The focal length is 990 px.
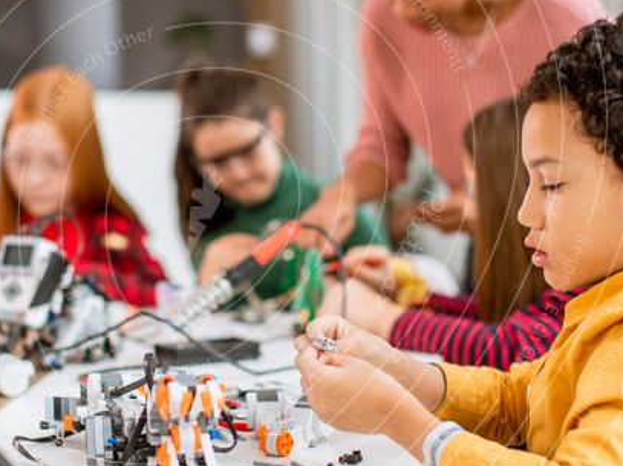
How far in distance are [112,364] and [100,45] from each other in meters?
1.83

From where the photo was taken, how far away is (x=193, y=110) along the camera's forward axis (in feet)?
5.73

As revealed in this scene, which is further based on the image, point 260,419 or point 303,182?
point 303,182

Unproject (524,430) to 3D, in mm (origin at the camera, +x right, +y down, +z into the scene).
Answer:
(182, 170, 876)

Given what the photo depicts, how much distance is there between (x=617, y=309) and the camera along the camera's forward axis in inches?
28.5

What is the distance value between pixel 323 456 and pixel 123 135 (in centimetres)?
228

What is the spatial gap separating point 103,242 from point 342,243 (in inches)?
16.2

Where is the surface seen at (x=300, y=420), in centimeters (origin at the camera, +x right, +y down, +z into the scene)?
(-1, 16, 84)

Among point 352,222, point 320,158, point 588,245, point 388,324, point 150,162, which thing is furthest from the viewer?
point 320,158

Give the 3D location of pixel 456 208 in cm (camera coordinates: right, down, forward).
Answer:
(24, -4, 168)

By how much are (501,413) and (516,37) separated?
698mm

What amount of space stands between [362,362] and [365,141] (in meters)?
0.90

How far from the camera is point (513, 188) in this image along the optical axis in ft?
3.66

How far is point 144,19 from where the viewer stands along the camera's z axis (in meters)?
3.83

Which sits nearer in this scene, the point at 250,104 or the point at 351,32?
the point at 250,104

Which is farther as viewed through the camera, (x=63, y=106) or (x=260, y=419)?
(x=63, y=106)

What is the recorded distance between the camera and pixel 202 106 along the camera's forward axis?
1750 mm

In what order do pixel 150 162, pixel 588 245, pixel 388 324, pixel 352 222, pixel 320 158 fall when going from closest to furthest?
pixel 588 245 → pixel 388 324 → pixel 352 222 → pixel 150 162 → pixel 320 158

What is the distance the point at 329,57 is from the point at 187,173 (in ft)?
7.16

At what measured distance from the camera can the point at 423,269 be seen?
1915 millimetres

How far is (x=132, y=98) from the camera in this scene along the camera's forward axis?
310cm

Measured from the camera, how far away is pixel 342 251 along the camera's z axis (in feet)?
5.05

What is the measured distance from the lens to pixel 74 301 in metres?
1.16
